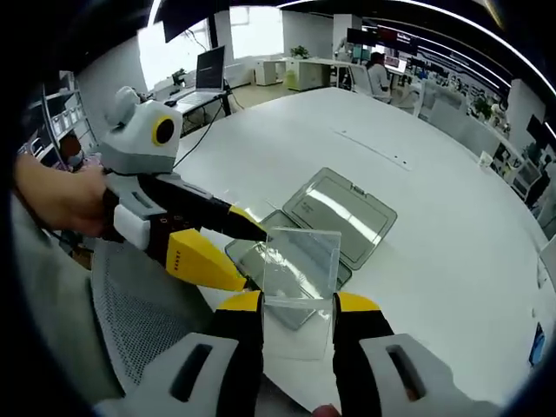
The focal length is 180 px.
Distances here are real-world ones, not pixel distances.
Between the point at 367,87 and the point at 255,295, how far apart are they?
7.275 ft

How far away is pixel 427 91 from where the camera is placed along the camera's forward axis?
41.01 inches

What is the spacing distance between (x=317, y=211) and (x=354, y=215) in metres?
0.064

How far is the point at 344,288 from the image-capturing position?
0.877ft

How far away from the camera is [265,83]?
3.663 m

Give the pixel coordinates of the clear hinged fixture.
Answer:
(301, 265)

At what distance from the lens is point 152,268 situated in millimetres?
234

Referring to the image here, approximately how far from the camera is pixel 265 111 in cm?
74.0

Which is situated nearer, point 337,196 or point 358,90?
point 337,196

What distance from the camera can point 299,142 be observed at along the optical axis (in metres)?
0.540

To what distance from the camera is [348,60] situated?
291.8 cm

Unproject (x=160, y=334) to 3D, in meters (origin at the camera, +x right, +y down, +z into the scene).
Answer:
(-0.183, 0.170, 0.159)

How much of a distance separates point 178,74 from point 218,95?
2.203m

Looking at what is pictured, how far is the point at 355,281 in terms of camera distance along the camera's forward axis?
0.896ft

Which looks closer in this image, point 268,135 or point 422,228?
point 422,228

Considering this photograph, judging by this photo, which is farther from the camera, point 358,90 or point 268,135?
point 358,90

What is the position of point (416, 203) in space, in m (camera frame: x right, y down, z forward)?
(0.302, -0.018, 0.374)

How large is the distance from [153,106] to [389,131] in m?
0.755
